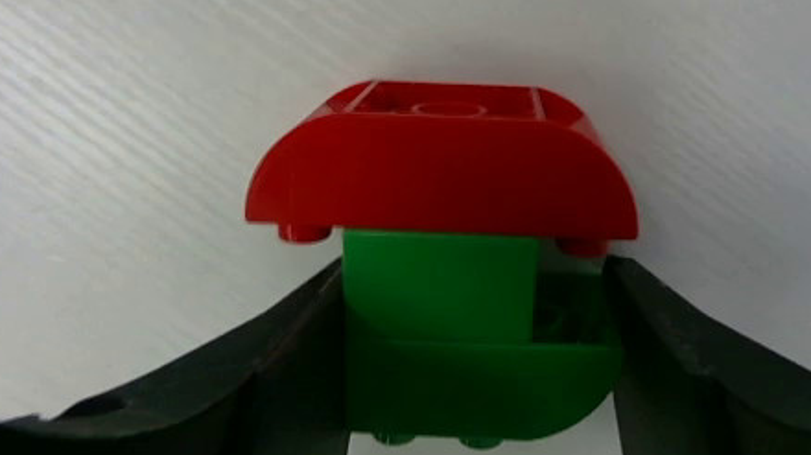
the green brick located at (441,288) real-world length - 3.0 cm.
